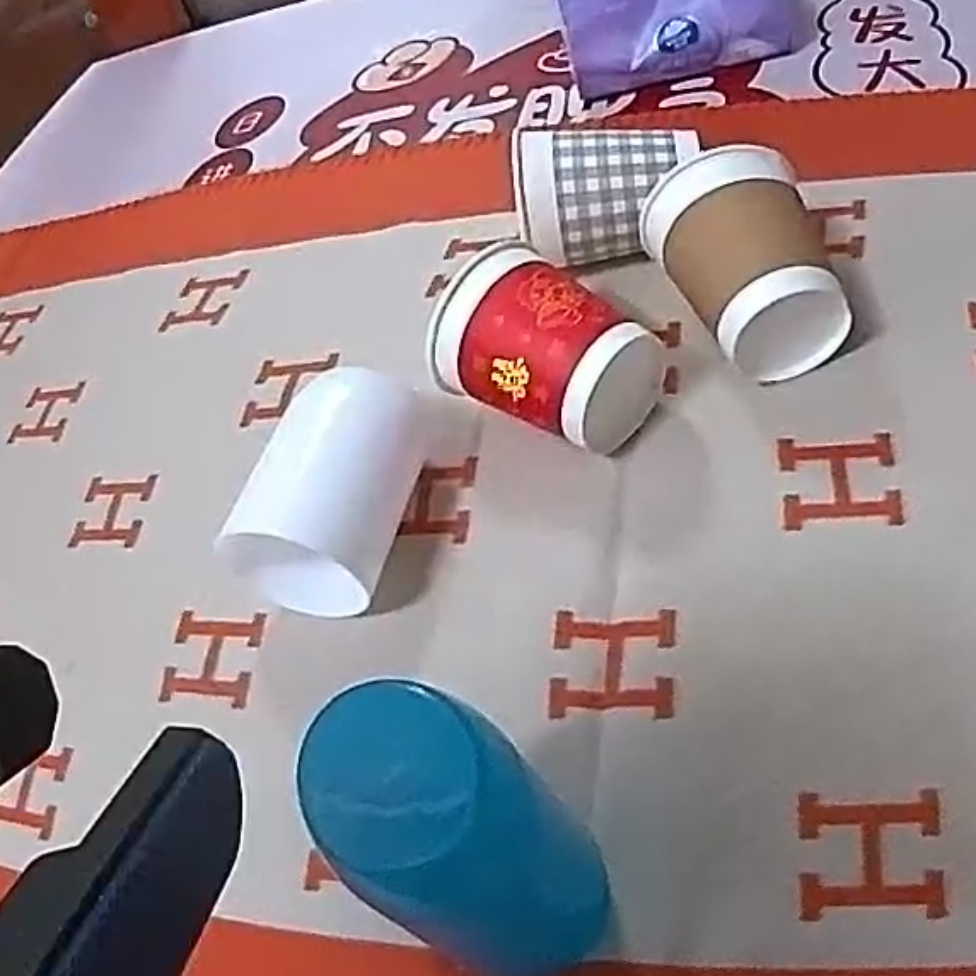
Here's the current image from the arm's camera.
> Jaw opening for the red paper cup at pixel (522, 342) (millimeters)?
about 63 mm
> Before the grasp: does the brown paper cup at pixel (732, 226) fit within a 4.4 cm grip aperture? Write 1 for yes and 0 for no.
0
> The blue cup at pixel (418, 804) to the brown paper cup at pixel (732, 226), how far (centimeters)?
about 28.2 cm
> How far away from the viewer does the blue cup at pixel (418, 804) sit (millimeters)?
about 260 mm
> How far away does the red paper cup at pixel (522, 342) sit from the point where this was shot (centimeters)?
about 42.6 cm
